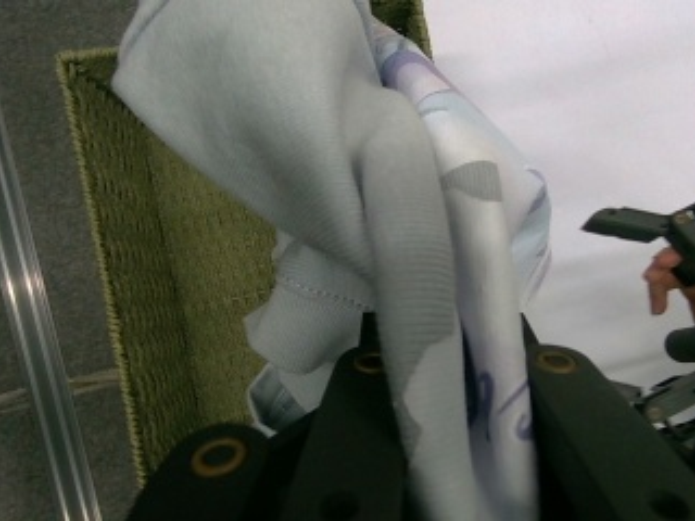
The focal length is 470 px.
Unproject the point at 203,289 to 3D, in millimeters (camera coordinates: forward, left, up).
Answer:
(447, 131, -27)

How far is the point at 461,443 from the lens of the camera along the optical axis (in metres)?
0.063

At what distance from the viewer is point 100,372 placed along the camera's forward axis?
3.754 feet

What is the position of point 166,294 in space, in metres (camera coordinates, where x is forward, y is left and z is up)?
(0.423, 0.156, -0.029)

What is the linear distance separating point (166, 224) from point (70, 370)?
0.888 metres

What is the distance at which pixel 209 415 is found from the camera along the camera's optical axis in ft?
1.462

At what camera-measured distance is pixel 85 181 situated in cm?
33.9

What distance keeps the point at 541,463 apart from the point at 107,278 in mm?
333

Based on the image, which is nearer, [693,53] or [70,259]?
[693,53]

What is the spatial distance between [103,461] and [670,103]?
4.223 ft

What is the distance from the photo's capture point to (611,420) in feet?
0.199

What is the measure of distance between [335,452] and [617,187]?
0.463 m

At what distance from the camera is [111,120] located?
0.393m

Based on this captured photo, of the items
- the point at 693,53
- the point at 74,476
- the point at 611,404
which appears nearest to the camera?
the point at 611,404

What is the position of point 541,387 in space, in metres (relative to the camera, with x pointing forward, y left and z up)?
(0.069, -0.030, -0.019)

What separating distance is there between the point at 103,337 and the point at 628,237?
1.161 metres

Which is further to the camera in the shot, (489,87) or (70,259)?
(70,259)

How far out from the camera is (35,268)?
1.136 m

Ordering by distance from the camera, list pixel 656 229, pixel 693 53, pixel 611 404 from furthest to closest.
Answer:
pixel 693 53, pixel 656 229, pixel 611 404

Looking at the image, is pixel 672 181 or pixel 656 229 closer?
pixel 656 229

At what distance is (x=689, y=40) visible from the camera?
42.6 centimetres

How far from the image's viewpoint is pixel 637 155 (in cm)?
42.9

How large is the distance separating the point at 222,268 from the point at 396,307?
0.399 metres
